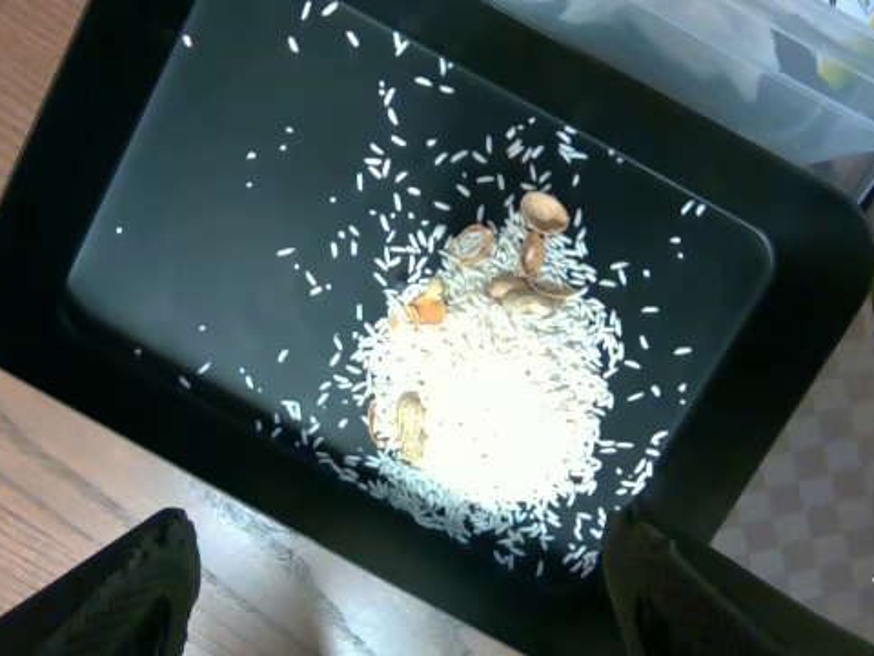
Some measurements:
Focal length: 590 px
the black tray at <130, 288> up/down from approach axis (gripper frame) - Down by 20 millimetres
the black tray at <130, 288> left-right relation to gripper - Left
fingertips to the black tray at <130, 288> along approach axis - 156 millimetres
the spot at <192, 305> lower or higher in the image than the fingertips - Higher
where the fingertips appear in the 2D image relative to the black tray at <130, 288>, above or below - Below
